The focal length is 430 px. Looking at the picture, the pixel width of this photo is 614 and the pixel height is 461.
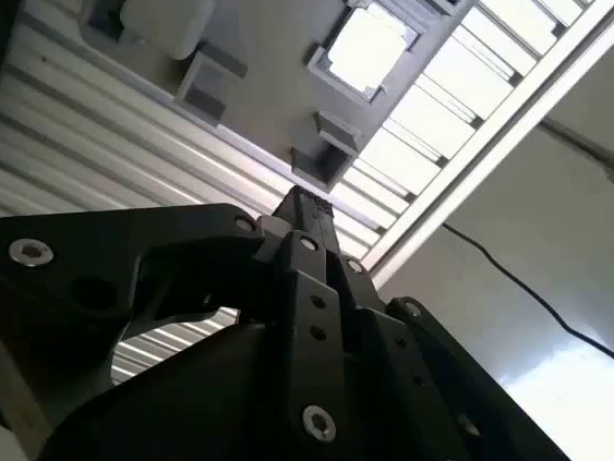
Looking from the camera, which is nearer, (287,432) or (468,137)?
(287,432)

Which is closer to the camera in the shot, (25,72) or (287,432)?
(287,432)

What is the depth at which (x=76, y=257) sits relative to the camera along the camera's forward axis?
73 mm

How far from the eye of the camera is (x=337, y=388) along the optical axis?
0.07 meters

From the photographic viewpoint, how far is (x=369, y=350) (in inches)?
3.59

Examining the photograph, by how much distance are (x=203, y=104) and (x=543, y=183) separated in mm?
951

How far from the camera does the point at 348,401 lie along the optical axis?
72 millimetres

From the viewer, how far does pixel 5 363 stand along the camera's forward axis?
67 millimetres

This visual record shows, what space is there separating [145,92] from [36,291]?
0.945 ft

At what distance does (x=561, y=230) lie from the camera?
1.10m

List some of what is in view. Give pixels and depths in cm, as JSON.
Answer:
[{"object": "cpu", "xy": [368, 47], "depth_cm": 28.8}]

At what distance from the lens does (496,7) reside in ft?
0.98

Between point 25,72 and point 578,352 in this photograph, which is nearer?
point 25,72

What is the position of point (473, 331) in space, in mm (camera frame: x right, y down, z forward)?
(538, 328, 1411)

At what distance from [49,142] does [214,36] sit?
0.16 metres

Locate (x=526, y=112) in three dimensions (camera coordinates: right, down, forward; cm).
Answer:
(17.0, -9.2, 33.9)

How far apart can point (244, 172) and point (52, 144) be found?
15.4 cm

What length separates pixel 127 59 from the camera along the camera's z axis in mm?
299
